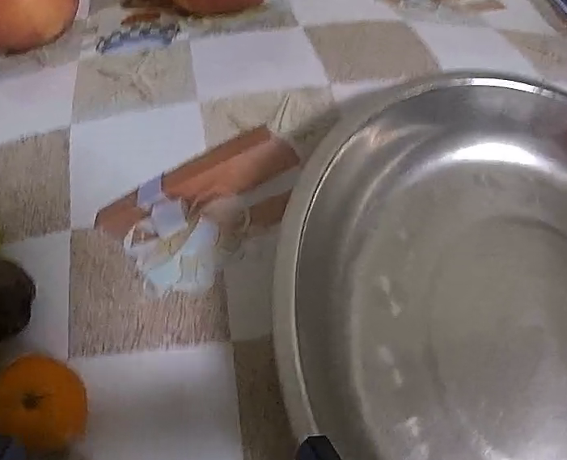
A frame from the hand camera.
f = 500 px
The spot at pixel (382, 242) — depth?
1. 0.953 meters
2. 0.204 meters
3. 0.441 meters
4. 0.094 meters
2. 0.204 meters
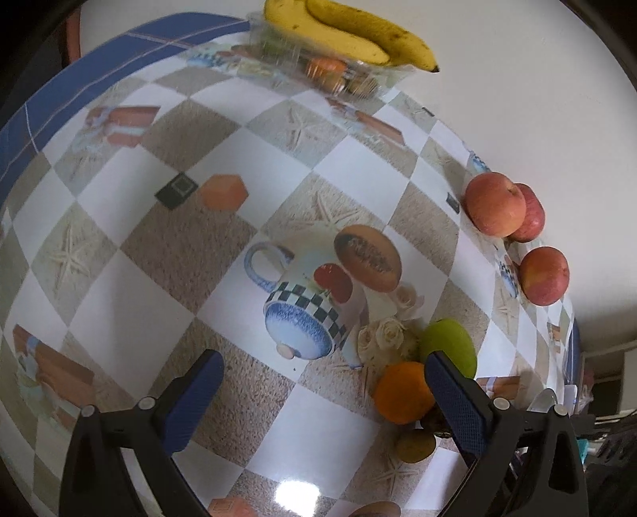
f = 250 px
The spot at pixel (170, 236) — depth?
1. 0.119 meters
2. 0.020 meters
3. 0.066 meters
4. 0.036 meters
1. 0.119 meters
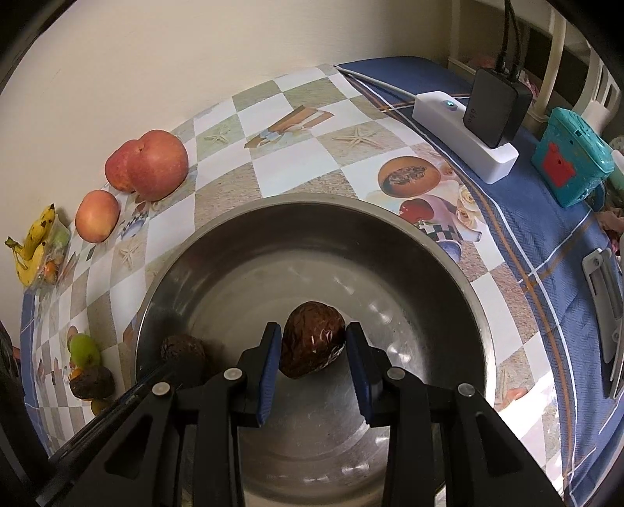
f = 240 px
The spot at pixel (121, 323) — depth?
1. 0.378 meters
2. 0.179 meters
2. 0.179 meters
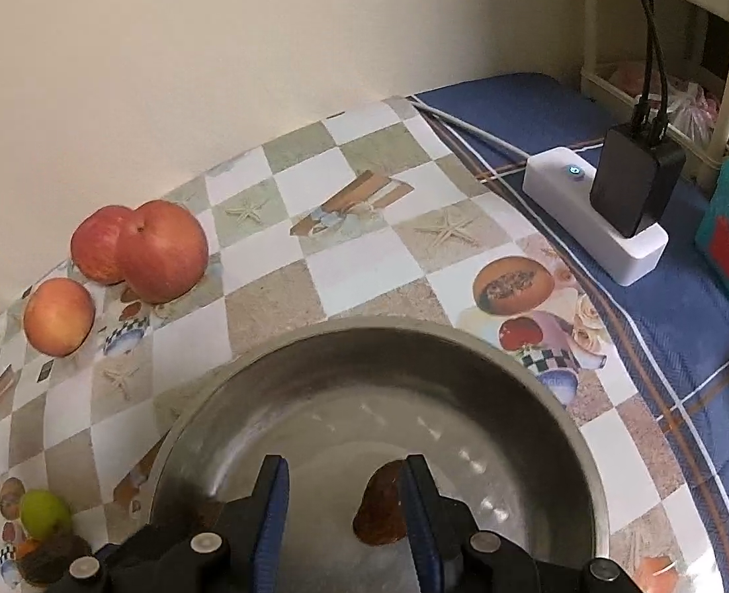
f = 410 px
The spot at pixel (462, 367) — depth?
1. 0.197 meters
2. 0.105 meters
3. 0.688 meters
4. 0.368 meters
1. 0.197 meters
